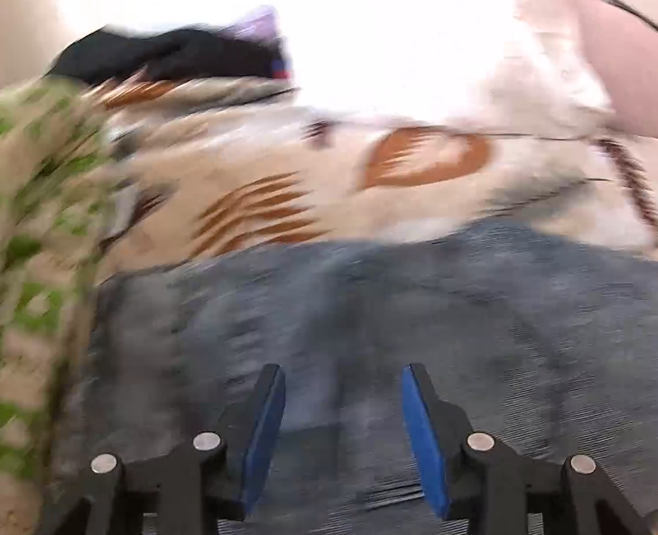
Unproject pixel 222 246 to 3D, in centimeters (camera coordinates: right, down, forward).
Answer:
(-8.3, -1.6, 26.7)

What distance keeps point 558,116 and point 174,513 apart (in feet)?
1.578

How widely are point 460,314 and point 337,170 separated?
198mm

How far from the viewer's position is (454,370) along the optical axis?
161mm

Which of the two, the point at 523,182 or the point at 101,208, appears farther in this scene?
the point at 523,182

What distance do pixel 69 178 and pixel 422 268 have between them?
29.0 centimetres

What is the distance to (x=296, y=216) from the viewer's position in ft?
0.938

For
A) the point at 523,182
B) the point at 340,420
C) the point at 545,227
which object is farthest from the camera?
the point at 523,182

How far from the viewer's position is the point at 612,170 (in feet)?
1.054

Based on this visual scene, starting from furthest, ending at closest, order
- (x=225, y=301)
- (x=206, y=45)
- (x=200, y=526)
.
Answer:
1. (x=206, y=45)
2. (x=225, y=301)
3. (x=200, y=526)

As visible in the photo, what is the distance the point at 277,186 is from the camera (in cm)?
31.2

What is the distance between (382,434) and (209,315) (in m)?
0.101

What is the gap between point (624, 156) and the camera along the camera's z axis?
1.123 feet

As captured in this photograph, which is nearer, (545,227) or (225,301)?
(225,301)

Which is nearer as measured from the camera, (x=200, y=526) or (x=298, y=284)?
(x=200, y=526)

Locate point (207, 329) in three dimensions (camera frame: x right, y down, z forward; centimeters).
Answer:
(-6.1, 3.0, 16.8)

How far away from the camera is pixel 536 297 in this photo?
18.0cm

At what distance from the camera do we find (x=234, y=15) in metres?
0.429

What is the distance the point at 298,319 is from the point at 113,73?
1.532ft

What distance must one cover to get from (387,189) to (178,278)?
0.192m

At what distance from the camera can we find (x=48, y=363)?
0.170m

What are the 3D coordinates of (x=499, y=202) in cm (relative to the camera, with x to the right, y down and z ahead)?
(15.1, -5.9, 28.6)

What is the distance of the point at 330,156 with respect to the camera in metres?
0.342
